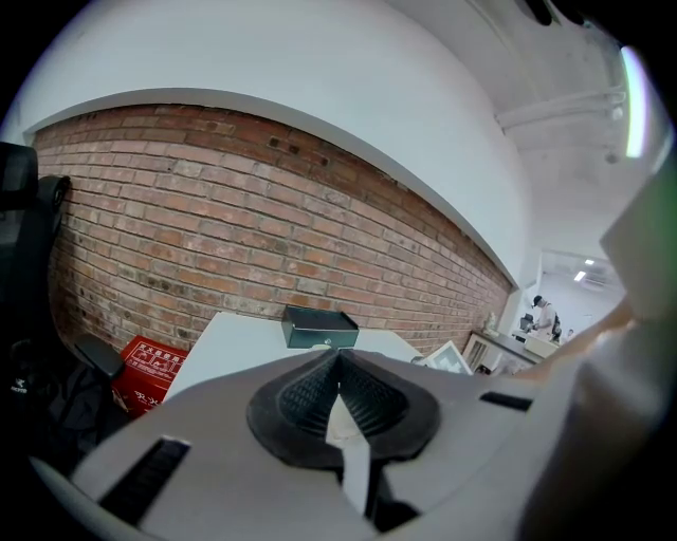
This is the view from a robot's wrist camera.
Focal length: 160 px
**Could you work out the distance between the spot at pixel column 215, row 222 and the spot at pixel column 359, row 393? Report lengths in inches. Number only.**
23.6

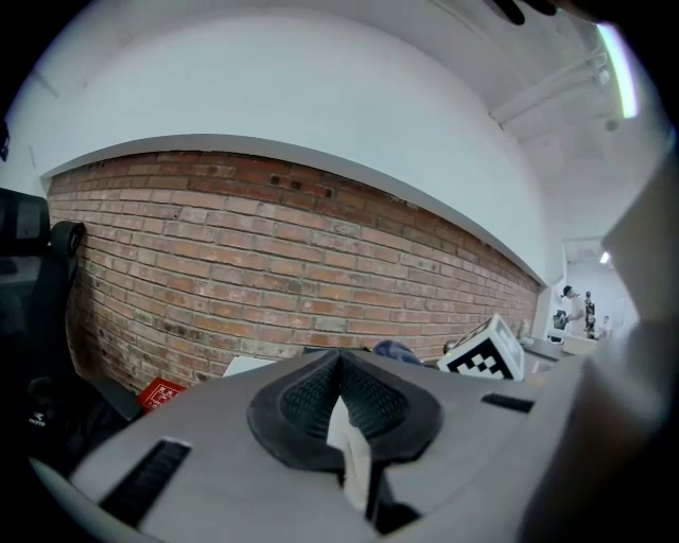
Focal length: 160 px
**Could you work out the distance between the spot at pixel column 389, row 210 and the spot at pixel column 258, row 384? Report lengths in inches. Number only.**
26.7

